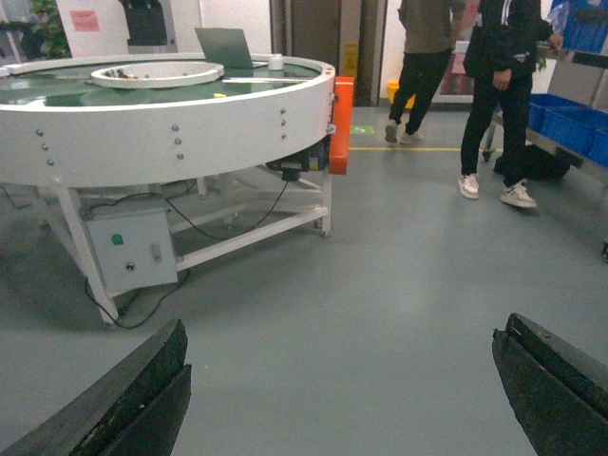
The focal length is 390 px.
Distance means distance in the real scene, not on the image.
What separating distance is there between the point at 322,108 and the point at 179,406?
1599 mm

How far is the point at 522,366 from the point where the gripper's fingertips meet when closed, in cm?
4.4

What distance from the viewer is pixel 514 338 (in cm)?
9.8

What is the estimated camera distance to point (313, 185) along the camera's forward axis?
2.342 metres

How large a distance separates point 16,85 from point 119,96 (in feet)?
1.596

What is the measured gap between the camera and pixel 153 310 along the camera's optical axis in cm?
163.0

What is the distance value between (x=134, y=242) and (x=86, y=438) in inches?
57.34

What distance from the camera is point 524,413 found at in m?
0.095

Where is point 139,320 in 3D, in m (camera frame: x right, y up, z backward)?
(-0.715, -0.348, -1.577)

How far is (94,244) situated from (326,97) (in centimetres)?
106.4

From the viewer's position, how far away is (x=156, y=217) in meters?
1.367

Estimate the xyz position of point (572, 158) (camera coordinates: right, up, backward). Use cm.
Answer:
(149.6, 45.3, -219.6)

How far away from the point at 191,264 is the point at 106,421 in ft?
5.444

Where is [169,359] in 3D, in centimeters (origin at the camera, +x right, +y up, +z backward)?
(-3.3, -2.9, -8.9)

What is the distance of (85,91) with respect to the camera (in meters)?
1.550

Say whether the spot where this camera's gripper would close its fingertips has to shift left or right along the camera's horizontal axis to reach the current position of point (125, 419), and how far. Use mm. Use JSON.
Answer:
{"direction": "left", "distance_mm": 44}

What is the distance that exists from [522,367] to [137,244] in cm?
147.1

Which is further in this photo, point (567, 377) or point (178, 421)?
point (178, 421)

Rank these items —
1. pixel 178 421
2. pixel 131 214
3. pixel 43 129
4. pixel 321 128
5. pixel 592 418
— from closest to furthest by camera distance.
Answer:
pixel 592 418
pixel 178 421
pixel 43 129
pixel 131 214
pixel 321 128

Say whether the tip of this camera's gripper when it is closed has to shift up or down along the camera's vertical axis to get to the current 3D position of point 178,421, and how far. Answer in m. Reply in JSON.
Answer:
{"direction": "down", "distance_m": 0.027}

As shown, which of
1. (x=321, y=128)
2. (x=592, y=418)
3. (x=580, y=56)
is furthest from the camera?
(x=580, y=56)

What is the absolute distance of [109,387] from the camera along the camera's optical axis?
0.072 m

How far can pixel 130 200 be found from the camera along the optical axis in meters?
1.397

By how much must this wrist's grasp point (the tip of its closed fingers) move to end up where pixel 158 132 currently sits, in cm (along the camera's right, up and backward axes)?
(-47.6, 33.8, -105.8)

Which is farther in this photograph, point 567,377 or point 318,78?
point 318,78

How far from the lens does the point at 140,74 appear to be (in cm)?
210.9

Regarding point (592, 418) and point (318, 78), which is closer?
point (592, 418)
